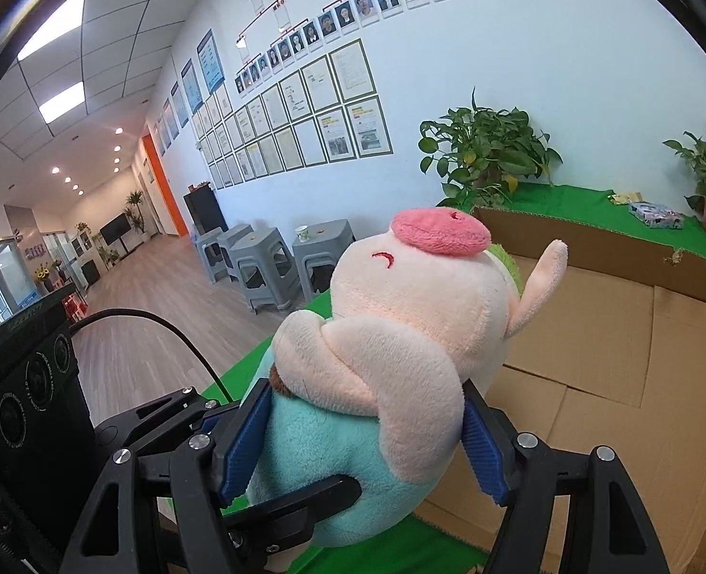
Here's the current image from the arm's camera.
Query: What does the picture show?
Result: A robotic-style gripper holding a soft plush toy beside an open cardboard box in an office-like room.
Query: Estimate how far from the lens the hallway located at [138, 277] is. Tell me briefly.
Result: It's 14.1 feet away.
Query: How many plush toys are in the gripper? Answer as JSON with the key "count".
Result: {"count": 1}
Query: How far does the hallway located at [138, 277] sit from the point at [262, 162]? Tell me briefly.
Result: Roughly 12.6 feet in a straight line.
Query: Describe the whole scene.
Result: A black gripper with blue pads holds a plush toy with a pale pink head and a turquoise body, over a green-covered table with an open cardboard box on it. Behind it are leafy green plants, grey plastic stools and a pale wall covered in framed certificates and portrait photos. To the left, a wood-floored room stretches away under ceiling lights.
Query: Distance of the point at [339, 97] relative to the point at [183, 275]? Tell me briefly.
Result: Estimated: 10.4 feet.
